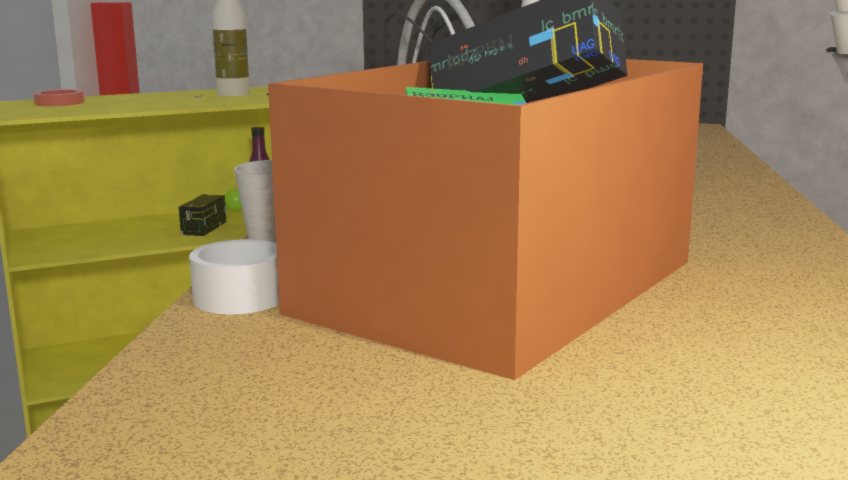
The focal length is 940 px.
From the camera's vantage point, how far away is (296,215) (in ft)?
2.808

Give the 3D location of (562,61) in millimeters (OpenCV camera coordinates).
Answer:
(132, -170, 893)

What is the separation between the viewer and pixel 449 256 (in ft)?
2.505

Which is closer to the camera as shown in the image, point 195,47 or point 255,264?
point 255,264

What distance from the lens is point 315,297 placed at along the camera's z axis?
866 mm

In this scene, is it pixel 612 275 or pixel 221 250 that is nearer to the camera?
pixel 612 275

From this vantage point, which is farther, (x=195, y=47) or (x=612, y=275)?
(x=195, y=47)

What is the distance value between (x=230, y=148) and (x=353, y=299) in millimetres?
1598

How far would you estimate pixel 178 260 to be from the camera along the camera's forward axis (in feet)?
7.781

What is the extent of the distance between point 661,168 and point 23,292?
1.773 m

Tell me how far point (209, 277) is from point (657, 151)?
0.452 m

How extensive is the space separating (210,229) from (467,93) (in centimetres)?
133.4

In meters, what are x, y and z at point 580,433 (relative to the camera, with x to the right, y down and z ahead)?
(0.111, 0.138, 0.668)

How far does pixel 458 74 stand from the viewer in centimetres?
96.5

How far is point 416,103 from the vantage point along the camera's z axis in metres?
0.748

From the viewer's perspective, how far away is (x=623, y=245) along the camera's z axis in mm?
892

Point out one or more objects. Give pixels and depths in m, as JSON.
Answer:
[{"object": "box", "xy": [534, 51], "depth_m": 0.914}]

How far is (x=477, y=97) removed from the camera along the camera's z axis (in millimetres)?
933
